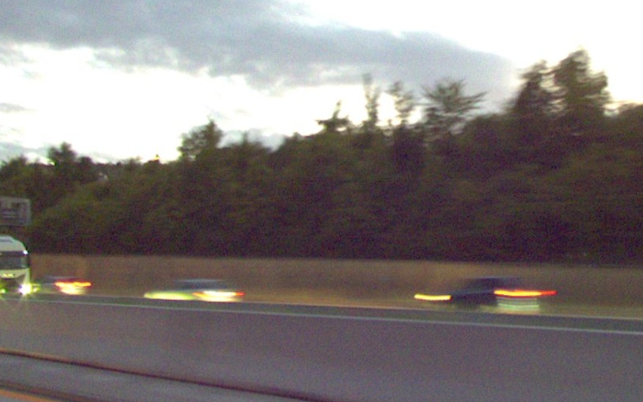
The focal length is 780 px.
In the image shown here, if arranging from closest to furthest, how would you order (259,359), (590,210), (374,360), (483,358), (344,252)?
(483,358) → (374,360) → (259,359) → (590,210) → (344,252)

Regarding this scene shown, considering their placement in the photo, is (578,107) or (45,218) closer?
(578,107)

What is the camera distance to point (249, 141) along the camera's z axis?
231ft

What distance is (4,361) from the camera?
11524 mm

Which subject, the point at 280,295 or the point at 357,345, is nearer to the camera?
the point at 357,345

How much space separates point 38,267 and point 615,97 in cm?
5161

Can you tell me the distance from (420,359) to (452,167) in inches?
1848

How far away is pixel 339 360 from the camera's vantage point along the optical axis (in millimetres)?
7590

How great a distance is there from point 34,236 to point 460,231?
4883 cm

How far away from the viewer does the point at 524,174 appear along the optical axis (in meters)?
43.2

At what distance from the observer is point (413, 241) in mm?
44902

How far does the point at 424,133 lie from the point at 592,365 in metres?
51.7

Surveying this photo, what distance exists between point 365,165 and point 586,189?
1690 cm

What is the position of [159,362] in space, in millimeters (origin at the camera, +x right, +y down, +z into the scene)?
(-1959, 1907, 9533)

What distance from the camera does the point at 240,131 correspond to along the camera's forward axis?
71064 millimetres

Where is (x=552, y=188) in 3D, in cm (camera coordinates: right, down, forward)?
(1216, -62, 4089)

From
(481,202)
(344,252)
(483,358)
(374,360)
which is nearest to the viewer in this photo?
(483,358)

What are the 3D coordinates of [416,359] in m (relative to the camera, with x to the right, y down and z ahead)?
(0.86, 1.39, 6.97)

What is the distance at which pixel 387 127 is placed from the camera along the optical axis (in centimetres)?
5782

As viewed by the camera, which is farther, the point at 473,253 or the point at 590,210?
the point at 473,253

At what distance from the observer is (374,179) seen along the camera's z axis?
50158mm

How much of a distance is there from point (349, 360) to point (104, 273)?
59.7 m

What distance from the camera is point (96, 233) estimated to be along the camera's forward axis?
6991 centimetres
